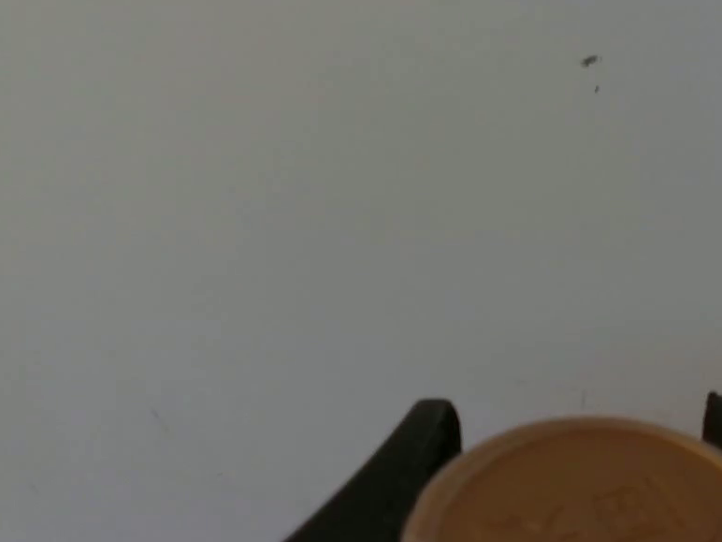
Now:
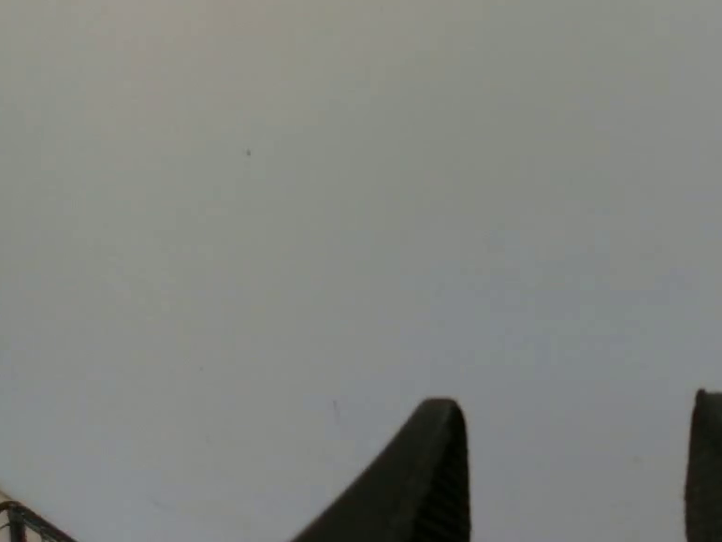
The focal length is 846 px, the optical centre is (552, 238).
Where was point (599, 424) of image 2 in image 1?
[467, 379]
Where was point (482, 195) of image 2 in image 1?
[231, 131]
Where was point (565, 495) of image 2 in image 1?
hidden
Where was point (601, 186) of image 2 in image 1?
[373, 77]
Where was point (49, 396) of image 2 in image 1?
out of view
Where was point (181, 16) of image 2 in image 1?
out of view
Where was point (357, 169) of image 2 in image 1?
[69, 142]
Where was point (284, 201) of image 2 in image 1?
[0, 210]
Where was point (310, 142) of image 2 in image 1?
[0, 123]
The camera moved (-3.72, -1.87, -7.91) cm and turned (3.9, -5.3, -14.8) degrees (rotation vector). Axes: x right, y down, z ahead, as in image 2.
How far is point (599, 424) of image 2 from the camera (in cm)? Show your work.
Same point in image 1: (467, 379)
Lens distortion: small
Corrected for the turn = (467, 379) rotated by (-3.9, 5.3, 14.8) degrees = (503, 421)
Disparity in x = 503 - 599 = -96 px
Pixels from centre = 503 - 552 = -49 px
Depth = (focal length × move right - pixels from centre × move ahead) / disparity = (846 × (-3.72) - (-49) × (-7.91)) / (-96) = (-3147.12 - 387.59) / (-96) = -3534.71 / (-96) = 36.8 cm
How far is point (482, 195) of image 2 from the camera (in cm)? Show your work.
Same point in image 1: (231, 131)
Lens distortion: small
Corrected for the turn = (231, 131) rotated by (-3.9, 5.3, 14.8) degrees = (348, 125)
Disparity in x = 348 - 482 = -134 px
Pixels from centre = 348 - 552 = -204 px
Depth = (focal length × move right - pixels from centre × move ahead) / disparity = (846 × (-3.72) - (-204) × (-7.91)) / (-134) = (-3147.12 - 1613.64) / (-134) = -4760.76 / (-134) = 35.5 cm
